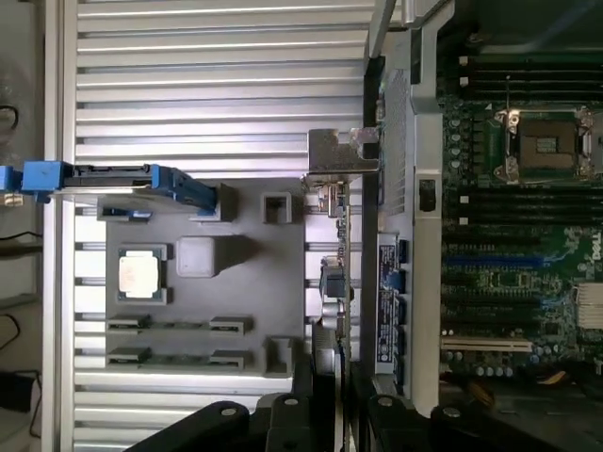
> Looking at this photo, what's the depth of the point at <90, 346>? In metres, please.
I'd say 0.410 metres.
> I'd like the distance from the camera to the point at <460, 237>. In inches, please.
The depth is 14.3 inches.
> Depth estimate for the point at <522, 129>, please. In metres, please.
The depth is 0.362 metres.
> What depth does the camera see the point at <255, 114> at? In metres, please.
The point at <255, 114> sits about 0.400 metres away.
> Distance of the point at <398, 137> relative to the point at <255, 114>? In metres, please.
Around 0.188 metres.
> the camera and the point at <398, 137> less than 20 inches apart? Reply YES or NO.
YES
